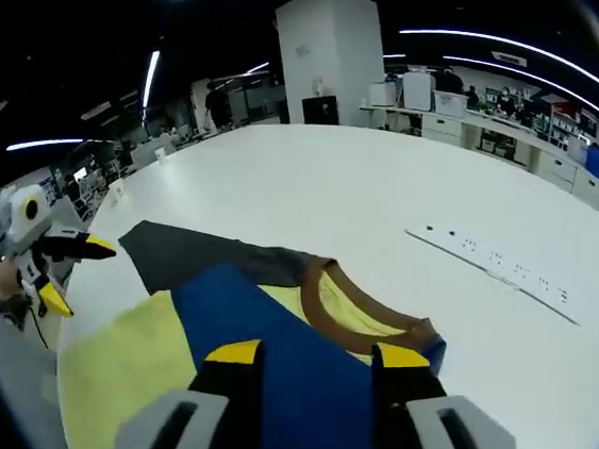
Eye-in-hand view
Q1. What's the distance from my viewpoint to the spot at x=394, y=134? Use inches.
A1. 29.6 in.

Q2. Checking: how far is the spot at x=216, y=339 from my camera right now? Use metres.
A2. 0.171 m.

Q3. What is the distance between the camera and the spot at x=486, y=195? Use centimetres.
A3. 32.4 cm.

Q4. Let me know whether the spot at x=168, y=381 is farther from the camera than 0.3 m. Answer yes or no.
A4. No.

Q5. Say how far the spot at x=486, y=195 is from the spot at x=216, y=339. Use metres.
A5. 0.492 m.

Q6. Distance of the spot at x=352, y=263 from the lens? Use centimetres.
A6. 24.2 cm.

